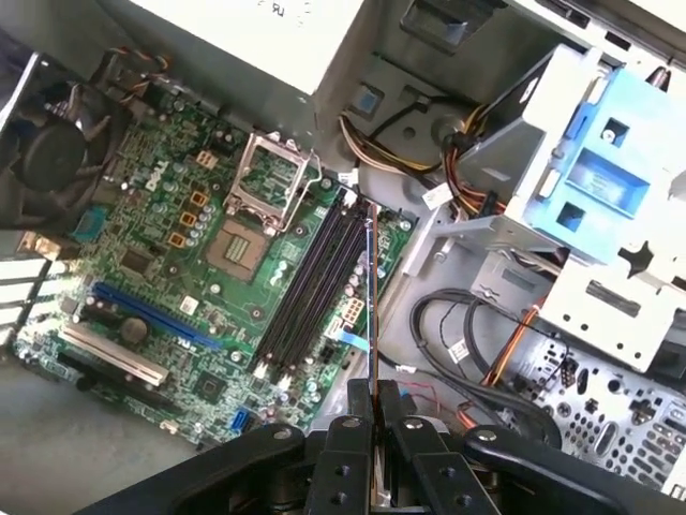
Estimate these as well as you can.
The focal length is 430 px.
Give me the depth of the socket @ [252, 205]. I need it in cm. 33.4
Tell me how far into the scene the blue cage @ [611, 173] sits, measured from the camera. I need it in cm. 19.7
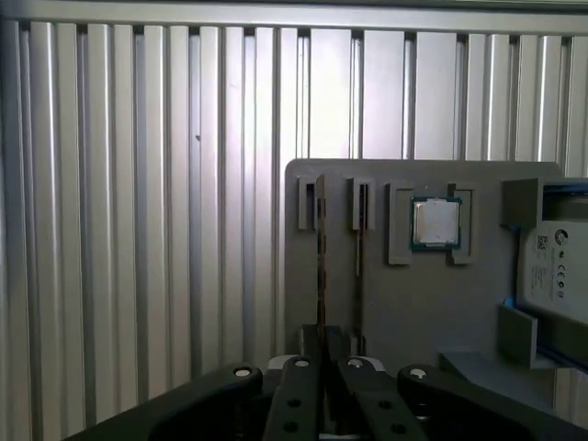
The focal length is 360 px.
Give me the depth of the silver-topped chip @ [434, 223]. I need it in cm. 25.3
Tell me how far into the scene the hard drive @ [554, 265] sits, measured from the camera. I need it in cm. 22.9
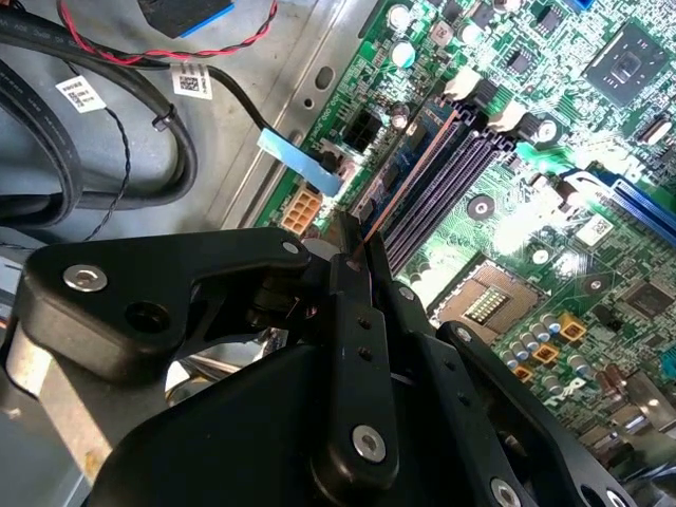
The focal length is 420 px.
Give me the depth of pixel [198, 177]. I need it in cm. 19.2
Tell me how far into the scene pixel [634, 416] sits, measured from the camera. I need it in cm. 23.8
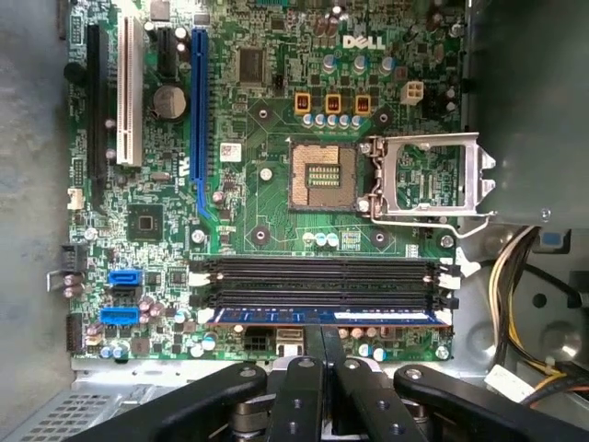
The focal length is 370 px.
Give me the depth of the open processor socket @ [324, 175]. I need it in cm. 22.7
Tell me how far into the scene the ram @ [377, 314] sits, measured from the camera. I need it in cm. 21.8
